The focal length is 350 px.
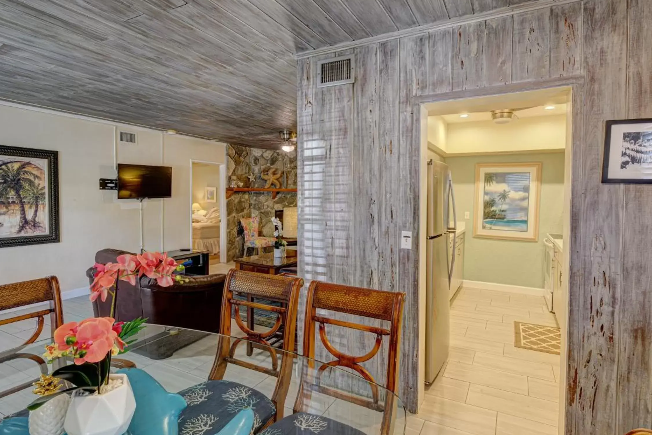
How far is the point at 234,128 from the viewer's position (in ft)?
18.6

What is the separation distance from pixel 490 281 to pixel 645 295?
3.61 meters

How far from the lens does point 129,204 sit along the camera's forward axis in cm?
564

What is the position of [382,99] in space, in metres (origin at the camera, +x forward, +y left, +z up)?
(2.27, -0.39, 0.79)

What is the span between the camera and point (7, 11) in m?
2.10

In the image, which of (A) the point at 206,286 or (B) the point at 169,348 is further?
(A) the point at 206,286

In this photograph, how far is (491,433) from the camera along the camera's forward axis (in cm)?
209

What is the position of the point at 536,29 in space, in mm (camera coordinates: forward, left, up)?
(1807, -1156, 1030)

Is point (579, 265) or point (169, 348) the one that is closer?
point (579, 265)

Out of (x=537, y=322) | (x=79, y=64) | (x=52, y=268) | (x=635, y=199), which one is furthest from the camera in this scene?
(x=52, y=268)

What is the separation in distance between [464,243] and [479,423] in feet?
11.1

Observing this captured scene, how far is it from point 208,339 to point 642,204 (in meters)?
2.69

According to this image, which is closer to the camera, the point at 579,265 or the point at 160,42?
the point at 579,265

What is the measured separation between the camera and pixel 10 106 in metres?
4.34

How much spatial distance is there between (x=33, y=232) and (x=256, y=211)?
4.08m

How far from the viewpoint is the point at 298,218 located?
104 inches

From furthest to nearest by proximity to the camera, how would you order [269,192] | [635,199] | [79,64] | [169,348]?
[269,192] > [79,64] > [169,348] > [635,199]

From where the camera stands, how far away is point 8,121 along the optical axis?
14.3 ft

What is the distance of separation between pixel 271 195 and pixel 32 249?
4.53 metres

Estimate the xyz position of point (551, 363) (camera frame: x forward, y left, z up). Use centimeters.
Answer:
(293, -196, -125)

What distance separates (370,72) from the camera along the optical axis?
7.56ft

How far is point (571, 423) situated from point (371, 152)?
1.93m

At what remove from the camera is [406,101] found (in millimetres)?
2195
